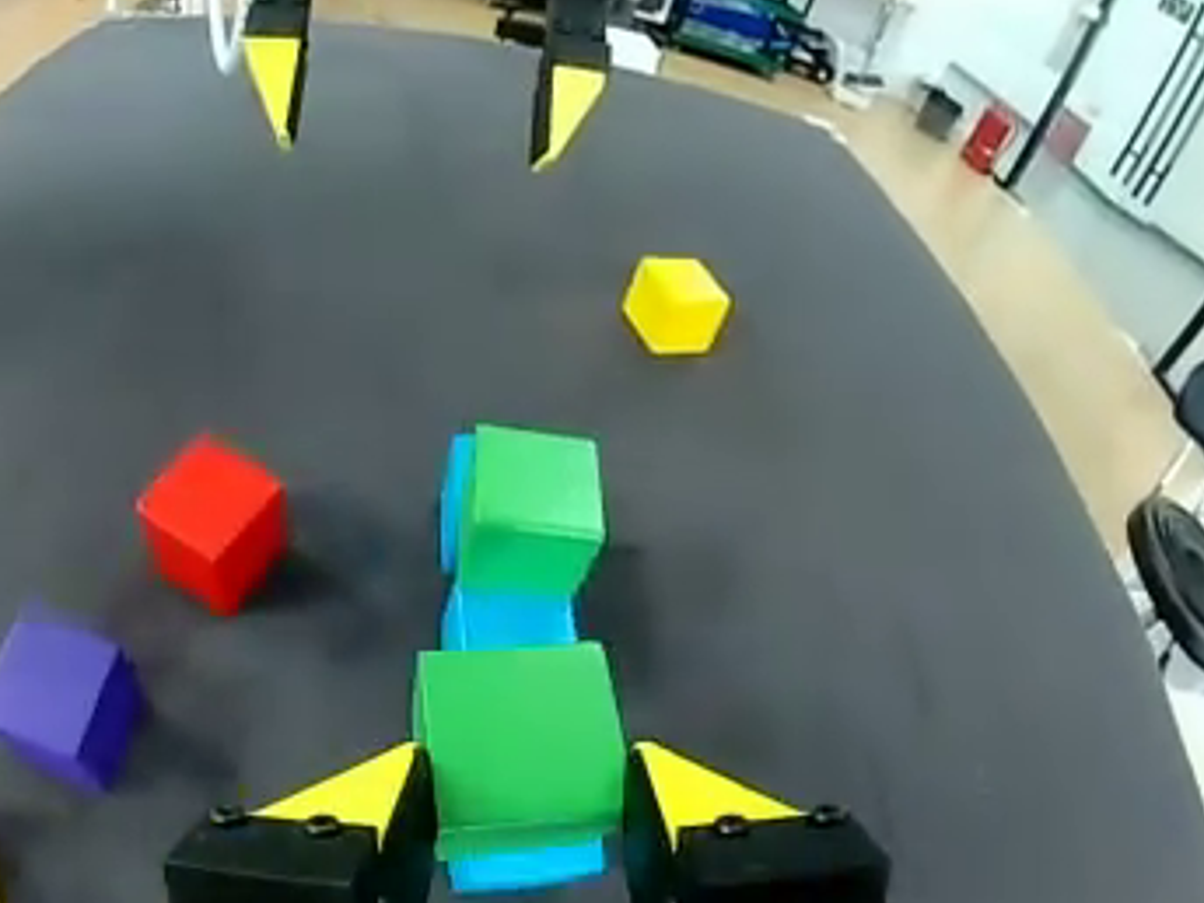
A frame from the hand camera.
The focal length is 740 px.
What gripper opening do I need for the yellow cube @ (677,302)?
approx. 45 millimeters
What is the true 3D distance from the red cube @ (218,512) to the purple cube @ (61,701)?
approx. 64 millimeters
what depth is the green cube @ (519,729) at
approx. 104 millimeters
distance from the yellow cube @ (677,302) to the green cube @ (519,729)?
approx. 224 millimeters
